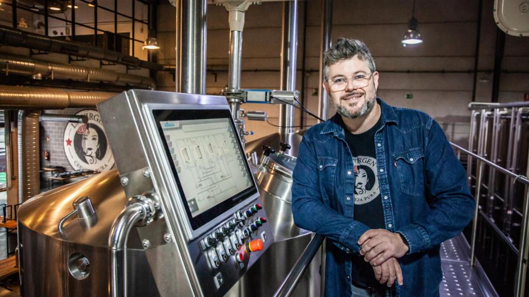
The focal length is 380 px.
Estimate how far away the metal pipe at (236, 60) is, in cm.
214.3
